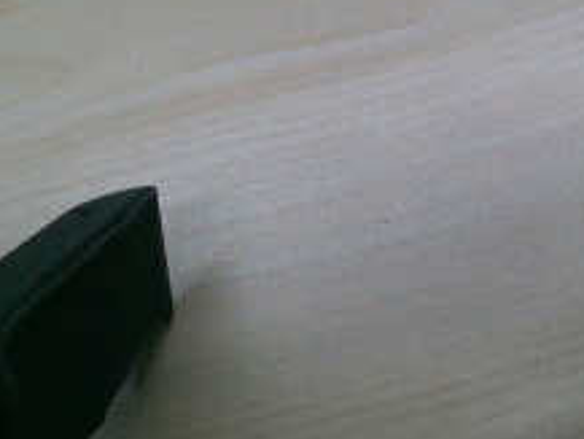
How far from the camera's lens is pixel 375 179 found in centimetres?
11.0

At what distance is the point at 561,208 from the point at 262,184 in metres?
0.06

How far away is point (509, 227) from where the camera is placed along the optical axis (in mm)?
101

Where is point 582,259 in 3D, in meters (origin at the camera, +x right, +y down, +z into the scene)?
(0.051, 0.007, 0.097)

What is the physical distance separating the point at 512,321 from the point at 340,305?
0.03 meters

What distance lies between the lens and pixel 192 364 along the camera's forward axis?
103 millimetres

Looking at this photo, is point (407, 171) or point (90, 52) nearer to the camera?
point (407, 171)

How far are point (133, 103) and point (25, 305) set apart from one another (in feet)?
0.22

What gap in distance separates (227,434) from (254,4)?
88 millimetres

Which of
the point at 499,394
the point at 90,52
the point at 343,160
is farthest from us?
the point at 90,52

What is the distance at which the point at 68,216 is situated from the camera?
85mm

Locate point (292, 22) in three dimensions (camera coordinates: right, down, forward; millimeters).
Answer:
(0, -43, 127)

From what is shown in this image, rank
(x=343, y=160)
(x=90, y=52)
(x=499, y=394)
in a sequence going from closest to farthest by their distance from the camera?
(x=499, y=394) → (x=343, y=160) → (x=90, y=52)

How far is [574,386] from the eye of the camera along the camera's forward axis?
9.0 cm

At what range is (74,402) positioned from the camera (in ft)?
0.24

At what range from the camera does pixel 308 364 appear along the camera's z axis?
100 mm

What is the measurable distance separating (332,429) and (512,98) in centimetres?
7.1

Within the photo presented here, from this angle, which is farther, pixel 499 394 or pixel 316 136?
pixel 316 136

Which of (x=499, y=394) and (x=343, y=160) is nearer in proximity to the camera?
(x=499, y=394)

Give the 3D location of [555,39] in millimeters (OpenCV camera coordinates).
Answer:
(56, -38, 114)

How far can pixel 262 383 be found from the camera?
3.94 inches

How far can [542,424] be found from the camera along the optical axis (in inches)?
3.50
